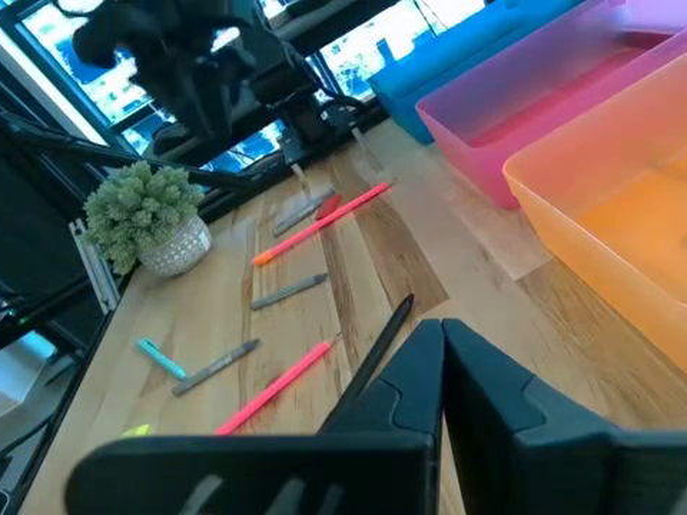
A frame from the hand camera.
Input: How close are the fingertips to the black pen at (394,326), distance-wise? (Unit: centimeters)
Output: 23.6 cm.
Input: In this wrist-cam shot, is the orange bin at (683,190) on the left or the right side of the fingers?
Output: Right.
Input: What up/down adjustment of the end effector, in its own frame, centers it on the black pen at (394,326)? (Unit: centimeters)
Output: Down by 11.2 cm.
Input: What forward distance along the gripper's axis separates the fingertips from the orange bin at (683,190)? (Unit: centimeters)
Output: 21.8 cm.
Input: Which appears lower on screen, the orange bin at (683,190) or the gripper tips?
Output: The gripper tips.
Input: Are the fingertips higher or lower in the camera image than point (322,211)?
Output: Lower.
